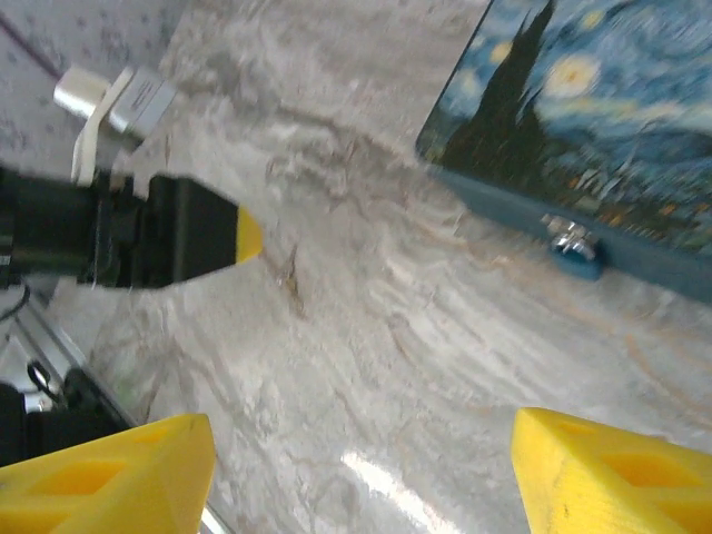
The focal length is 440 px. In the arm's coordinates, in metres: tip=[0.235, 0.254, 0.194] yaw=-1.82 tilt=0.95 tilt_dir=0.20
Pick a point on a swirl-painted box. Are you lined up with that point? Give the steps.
Swirl-painted box: at (590, 111)
Spot straight below the gripper: (534, 429)
Offset right in the picture: about 0.058 m
Offset up in the picture: about 0.127 m
Picture right, in the arm's axes = (cos(yaw), sin(yaw)) = (cos(-1.82), sin(-1.82)) = (-0.247, -0.969)
Picture up, in the arm's axes = (-sin(yaw), cos(yaw)) = (0.969, -0.247)
Move = offset right * picture right + offset up * picture up = 0.058 * (-0.247, -0.969) + 0.127 * (0.969, -0.247) = (0.109, -0.088) m
New position = tip + move = (0.235, 0.254) + (0.109, -0.088) = (0.344, 0.166) m
Distance to move = sqrt(0.109^2 + (-0.088)^2) = 0.140 m
Lined up (within 0.02 m)? 0.140 >= 0.02, so no
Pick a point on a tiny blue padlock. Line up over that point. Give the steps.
Tiny blue padlock: at (579, 259)
Spot straight below the gripper: (534, 429)
Offset right in the picture: about 0.039 m
Offset up in the picture: about 0.080 m
Picture right, in the arm's axes = (cos(yaw), sin(yaw)) = (cos(-1.82), sin(-1.82)) = (-0.247, -0.969)
Picture up, in the arm's axes = (-sin(yaw), cos(yaw)) = (0.969, -0.247)
Move = offset right * picture right + offset up * picture up = 0.039 * (-0.247, -0.969) + 0.080 * (0.969, -0.247) = (0.068, -0.058) m
New position = tip + move = (0.235, 0.254) + (0.068, -0.058) = (0.303, 0.196) m
Distance to move = sqrt(0.068^2 + (-0.058)^2) = 0.089 m
Lined up before moving (within 0.02 m)? 0.089 >= 0.02, so no
